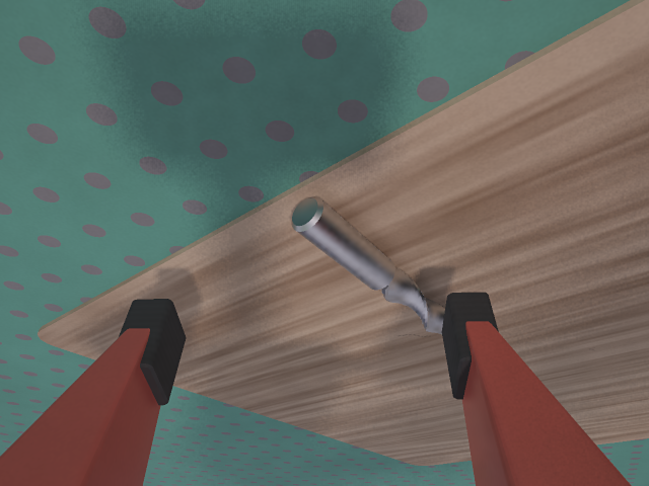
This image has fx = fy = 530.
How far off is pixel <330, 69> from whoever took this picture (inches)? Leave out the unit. 3.6
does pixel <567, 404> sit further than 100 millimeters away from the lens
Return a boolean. True
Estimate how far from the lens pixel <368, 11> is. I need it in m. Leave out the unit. 0.083
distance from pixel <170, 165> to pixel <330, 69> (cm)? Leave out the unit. 4.4
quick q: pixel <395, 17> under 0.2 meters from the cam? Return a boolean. True
